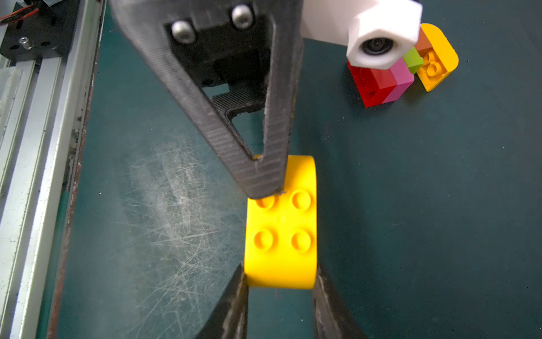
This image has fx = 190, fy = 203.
- How much up or down, in tool terms, separates the jaws' aim from the round-ended yellow brick near (x=281, y=234) in inches?
- 0.9 in up
